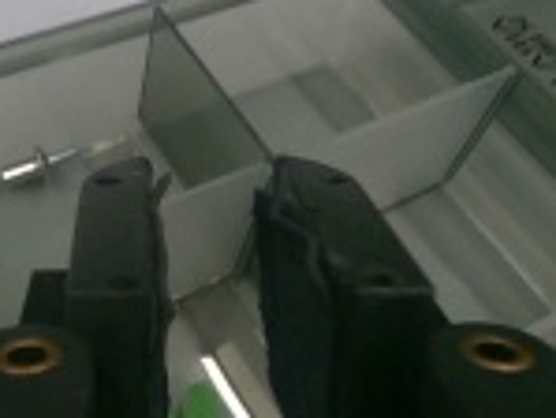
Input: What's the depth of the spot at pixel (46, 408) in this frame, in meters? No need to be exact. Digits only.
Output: 0.06
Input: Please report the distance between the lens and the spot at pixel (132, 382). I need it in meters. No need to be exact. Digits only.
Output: 0.08
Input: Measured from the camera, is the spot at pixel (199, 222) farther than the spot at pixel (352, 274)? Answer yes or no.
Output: Yes
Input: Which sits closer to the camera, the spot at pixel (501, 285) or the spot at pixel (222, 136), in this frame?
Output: spot at pixel (222, 136)
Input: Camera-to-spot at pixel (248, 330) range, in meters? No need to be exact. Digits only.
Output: 0.18
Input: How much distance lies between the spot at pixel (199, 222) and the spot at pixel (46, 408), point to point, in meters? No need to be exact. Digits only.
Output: 0.09
